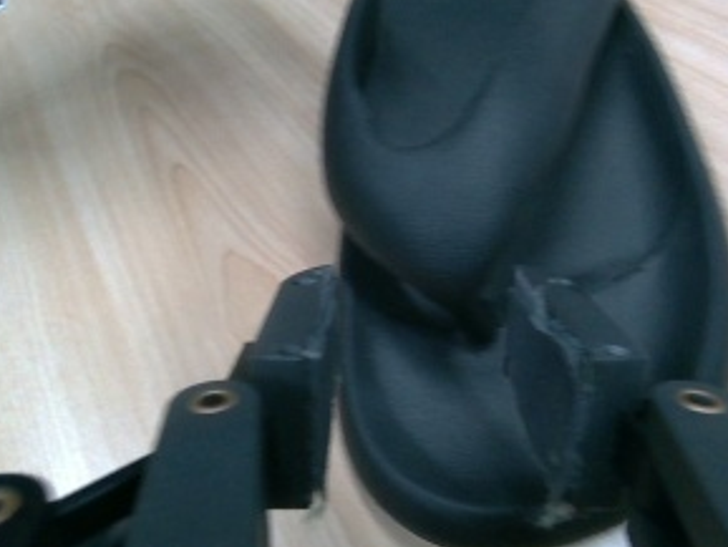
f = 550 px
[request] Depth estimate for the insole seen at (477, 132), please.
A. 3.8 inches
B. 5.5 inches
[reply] B
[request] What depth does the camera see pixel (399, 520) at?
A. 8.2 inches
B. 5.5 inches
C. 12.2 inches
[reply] B
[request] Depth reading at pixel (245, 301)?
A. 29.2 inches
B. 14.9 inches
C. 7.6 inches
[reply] C
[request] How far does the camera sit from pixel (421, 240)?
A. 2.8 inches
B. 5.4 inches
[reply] B
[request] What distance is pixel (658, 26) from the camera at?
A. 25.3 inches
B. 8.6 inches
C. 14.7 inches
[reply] B
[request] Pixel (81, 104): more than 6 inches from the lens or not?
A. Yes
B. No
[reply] A
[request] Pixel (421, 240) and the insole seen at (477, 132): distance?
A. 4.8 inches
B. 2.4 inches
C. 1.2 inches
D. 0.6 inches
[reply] C
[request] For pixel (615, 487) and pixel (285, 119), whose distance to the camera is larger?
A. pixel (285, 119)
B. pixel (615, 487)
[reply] A
